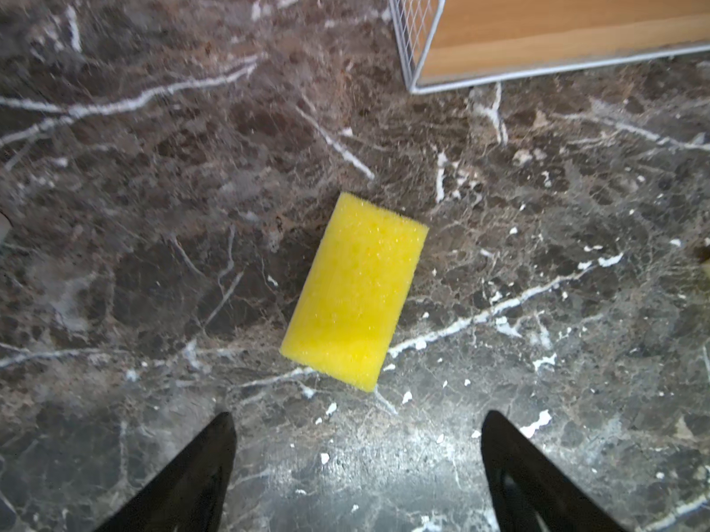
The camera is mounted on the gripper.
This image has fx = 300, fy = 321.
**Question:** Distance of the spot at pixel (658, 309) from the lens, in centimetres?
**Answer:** Roughly 23.3 centimetres.

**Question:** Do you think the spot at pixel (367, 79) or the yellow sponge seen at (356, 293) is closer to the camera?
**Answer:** The yellow sponge seen at (356, 293).

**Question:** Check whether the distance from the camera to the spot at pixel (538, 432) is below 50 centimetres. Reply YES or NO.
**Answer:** YES.

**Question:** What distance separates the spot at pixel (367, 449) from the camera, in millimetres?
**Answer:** Roughly 216 millimetres.

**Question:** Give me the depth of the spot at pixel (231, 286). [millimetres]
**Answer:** Roughly 225 millimetres.

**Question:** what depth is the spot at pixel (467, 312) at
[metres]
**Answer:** Roughly 0.228 metres.

